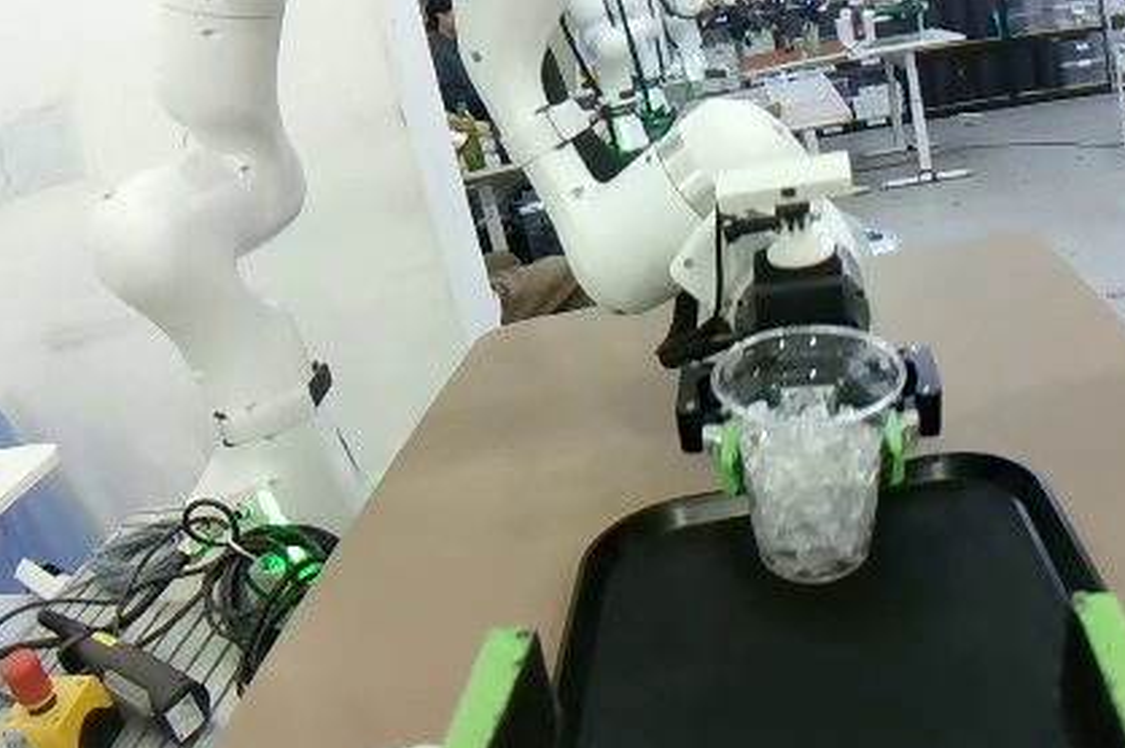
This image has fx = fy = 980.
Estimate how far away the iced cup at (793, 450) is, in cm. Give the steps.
Actual size ≈ 12.3 cm
Endpoints: (769, 567), (819, 328)
Size in the image = sqrt((819 - 769)^2 + (567 - 328)^2) = 244 px
Distance from the camera = focal length * actual size / size in the image = 980 * 12.3 / 244 = 49.4 cm
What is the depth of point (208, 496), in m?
0.833
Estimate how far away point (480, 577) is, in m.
0.575
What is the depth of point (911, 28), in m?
5.287
